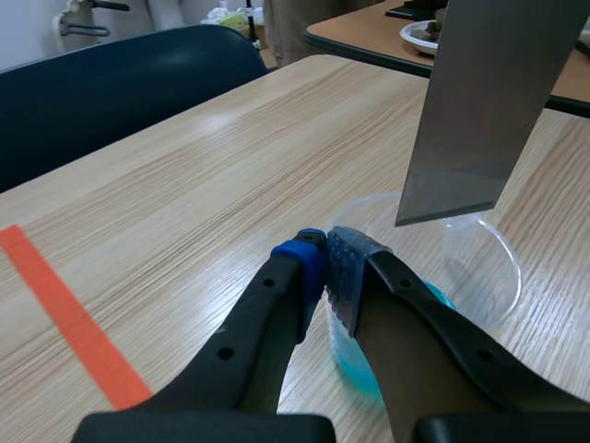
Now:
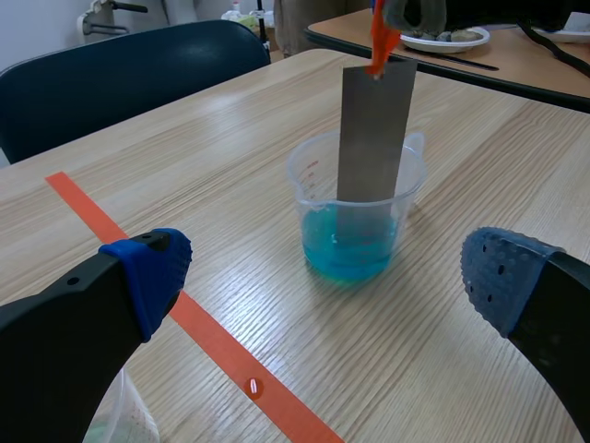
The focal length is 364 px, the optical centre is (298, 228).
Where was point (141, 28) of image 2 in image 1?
[123, 27]
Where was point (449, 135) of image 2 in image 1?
hidden
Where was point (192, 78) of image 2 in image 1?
[177, 94]
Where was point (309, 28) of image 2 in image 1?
[307, 30]
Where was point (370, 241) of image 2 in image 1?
hidden
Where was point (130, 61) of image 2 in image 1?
[103, 76]
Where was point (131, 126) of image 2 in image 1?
[105, 158]
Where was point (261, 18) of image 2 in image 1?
[250, 16]
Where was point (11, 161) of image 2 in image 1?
out of view
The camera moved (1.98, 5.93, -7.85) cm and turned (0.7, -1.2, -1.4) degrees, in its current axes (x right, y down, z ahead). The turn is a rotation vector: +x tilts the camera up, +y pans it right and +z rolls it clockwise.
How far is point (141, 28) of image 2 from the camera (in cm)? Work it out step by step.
Same point in image 1: (123, 27)
Lens distortion: small
Without the rotation = (123, 27) rotated by (-0.7, 1.2, 1.4) degrees = (138, 31)
Disparity in x = 138 - 141 = -3 px, too small to triangulate
Estimated depth ~ 191.0 cm
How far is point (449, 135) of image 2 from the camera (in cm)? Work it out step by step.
Same point in image 1: hidden, so can't triangulate
Estimated depth ~ 43.9 cm
